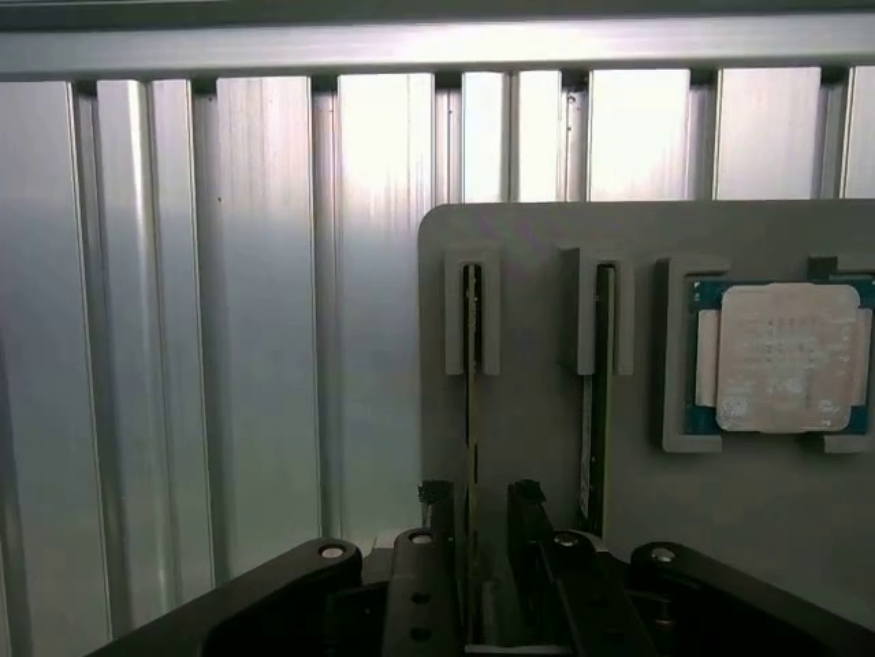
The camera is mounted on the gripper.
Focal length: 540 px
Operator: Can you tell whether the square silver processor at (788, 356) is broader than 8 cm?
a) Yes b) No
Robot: b) No
